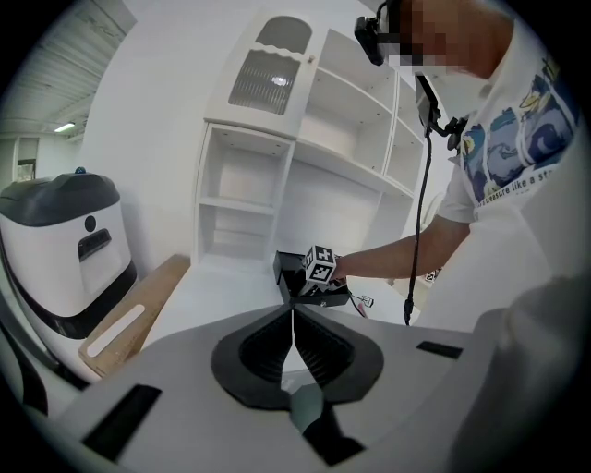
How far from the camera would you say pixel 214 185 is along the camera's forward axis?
1.697ft

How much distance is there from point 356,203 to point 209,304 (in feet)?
2.89

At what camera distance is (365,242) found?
0.92m

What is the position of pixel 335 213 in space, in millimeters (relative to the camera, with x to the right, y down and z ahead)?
(253, -137, 793)

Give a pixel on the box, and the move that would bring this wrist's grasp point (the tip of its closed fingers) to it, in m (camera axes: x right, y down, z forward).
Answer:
(287, 266), offset (-0.027, 0.058, 0.411)

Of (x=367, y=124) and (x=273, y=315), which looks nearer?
(x=273, y=315)

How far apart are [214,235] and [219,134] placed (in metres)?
0.47

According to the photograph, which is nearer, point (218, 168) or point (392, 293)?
point (218, 168)

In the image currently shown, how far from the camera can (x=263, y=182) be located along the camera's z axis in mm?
636

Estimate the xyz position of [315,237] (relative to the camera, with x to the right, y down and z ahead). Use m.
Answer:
(0.134, 0.005, 0.815)

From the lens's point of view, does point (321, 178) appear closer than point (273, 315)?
No

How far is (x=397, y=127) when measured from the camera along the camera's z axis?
1.591 feet

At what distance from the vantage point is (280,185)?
17.98 inches

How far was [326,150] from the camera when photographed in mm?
430

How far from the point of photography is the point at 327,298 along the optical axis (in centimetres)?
42.5

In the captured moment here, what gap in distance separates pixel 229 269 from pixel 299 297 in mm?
297

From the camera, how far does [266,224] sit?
2.315ft

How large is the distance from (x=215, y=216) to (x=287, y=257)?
0.40 m
